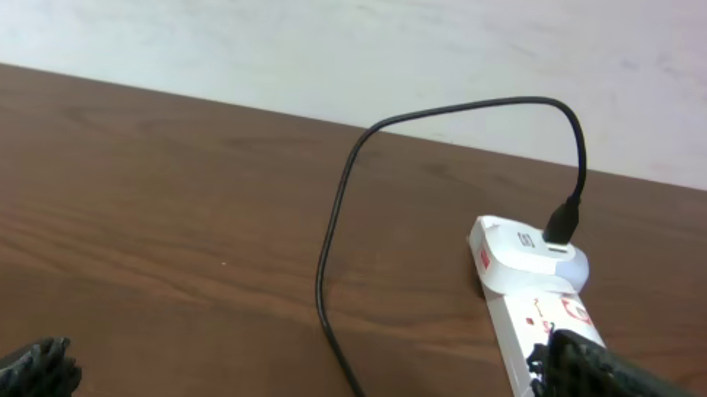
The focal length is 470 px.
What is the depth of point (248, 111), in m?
0.597
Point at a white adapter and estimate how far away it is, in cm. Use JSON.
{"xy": [534, 270], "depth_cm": 31.8}
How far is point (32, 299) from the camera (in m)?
0.304
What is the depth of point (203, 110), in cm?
58.7
